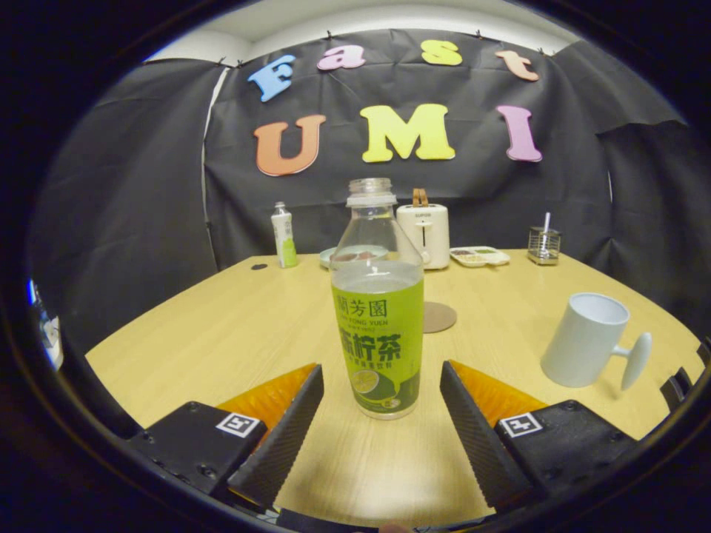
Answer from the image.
camera to the round brown coaster @ <438, 317> distance pls
Use cm. -> 31.1 centimeters.
camera to the divided tray @ <479, 256> distance pls
Use cm. -> 55.5 centimeters.
camera to point <433, 178> distance pls
Use cm. -> 72.5 centimeters.
camera to the plate @ <349, 255> distance pls
Use cm. -> 12.2 centimeters.
